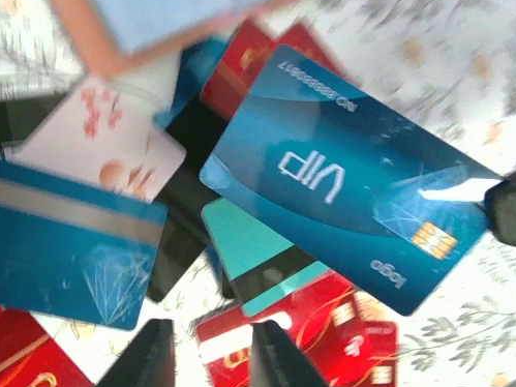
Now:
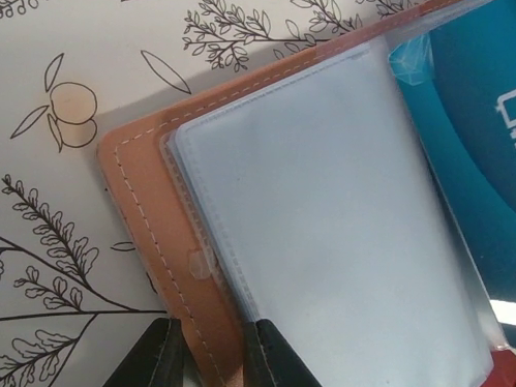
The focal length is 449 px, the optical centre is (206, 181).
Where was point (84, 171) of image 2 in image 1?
out of view
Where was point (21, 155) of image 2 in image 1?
out of view
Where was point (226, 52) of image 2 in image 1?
out of view
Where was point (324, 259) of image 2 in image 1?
out of view
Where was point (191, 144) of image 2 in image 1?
out of view
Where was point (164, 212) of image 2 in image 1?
out of view
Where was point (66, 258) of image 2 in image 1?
out of view
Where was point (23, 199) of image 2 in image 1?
out of view
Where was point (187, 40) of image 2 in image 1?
out of view
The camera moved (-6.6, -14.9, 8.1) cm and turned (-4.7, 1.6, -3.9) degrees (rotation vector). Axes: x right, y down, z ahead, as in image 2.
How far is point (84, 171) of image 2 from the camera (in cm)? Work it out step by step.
Match in image 1: out of view, so can't triangulate
Estimated depth ≈ 9.2 cm
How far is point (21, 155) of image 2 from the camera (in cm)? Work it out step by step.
Match in image 1: out of view, so can't triangulate
Estimated depth ≈ 8.8 cm
